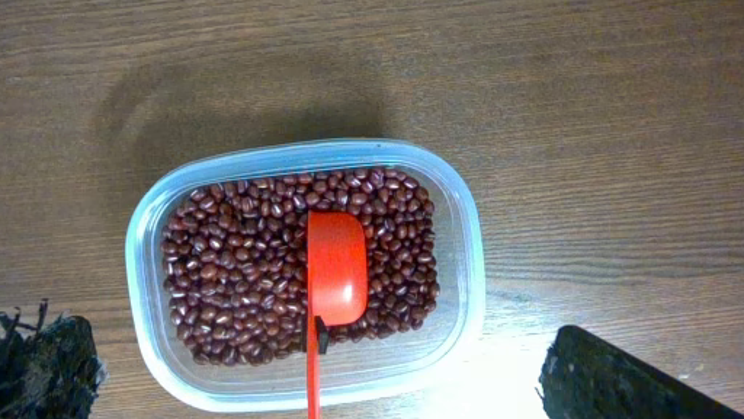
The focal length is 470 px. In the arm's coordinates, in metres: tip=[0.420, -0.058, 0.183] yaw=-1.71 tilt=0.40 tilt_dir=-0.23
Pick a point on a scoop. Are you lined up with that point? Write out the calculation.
Scoop: pixel (336, 232)
Going straight down, the gripper lands at: (317, 240)
Offset right in the image ~ 0.010 m
Offset up in the image ~ 0.003 m
Image right, in the arm's axes = (cos(yaw), sin(yaw)) = (cos(-1.71), sin(-1.71)) = (-0.139, -0.990)
Image up, in the arm's axes = (-sin(yaw), cos(yaw)) = (0.990, -0.139)
Move = offset right * image right + offset up * image up = 0.010 * (-0.139, -0.990) + 0.003 * (0.990, -0.139) = (0.002, -0.010) m
Goal = tip + move = (0.420, -0.058) + (0.002, -0.010) = (0.422, -0.068) m
Length of the move = sqrt(0.002**2 + (-0.010)**2) = 0.010 m
Lined up (within 0.02 m)? 0.010 < 0.02, so yes
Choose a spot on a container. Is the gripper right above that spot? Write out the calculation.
Container: pixel (371, 368)
Going straight down, the gripper lands at: (317, 240)
Offset right in the image ~ 0.026 m
Offset up in the image ~ -0.063 m
Image right, in the arm's axes = (cos(yaw), sin(yaw)) = (cos(-1.71), sin(-1.71)) = (-0.139, -0.990)
Image up, in the arm's axes = (-sin(yaw), cos(yaw)) = (0.990, -0.139)
Move = offset right * image right + offset up * image up = 0.026 * (-0.139, -0.990) + (-0.063) * (0.990, -0.139) = (-0.066, -0.017) m
Goal = tip + move = (0.420, -0.058) + (-0.066, -0.017) = (0.354, -0.075) m
Length of the move = sqrt((-0.066)**2 + (-0.017)**2) = 0.068 m
Lined up (within 0.02 m)? 0.068 >= 0.02, so no
